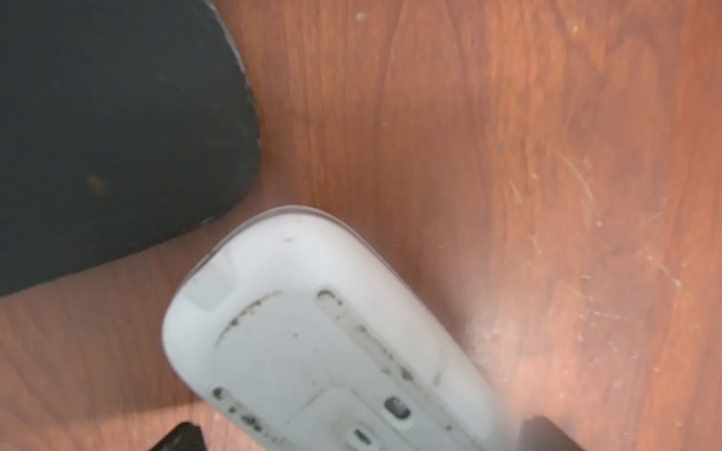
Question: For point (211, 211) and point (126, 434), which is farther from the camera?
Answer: point (126, 434)

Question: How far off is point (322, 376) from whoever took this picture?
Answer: 82 mm

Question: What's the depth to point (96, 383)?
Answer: 106 mm

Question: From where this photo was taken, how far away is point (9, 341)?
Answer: 101 mm

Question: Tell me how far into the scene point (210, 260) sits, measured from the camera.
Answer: 78 mm

